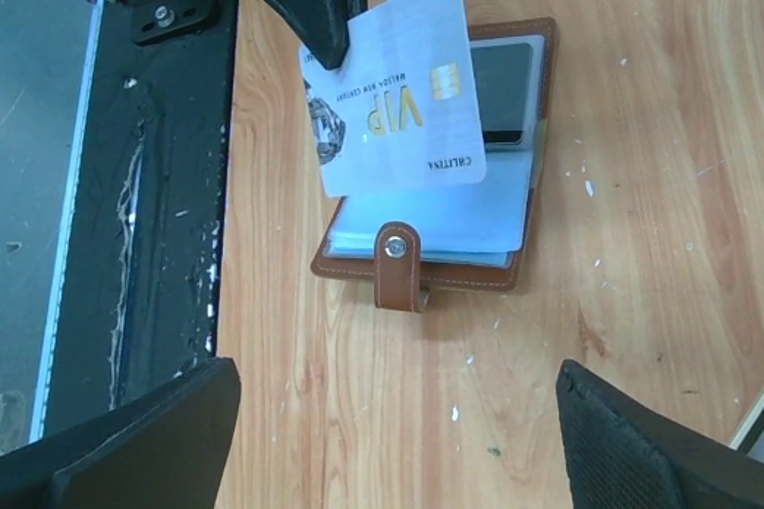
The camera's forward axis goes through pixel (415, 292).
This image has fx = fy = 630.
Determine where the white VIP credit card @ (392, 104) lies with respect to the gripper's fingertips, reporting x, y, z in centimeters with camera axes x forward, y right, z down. 4.2, -0.1, -7.6
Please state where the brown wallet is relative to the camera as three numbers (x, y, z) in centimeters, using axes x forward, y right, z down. 27.9, -0.6, -0.8
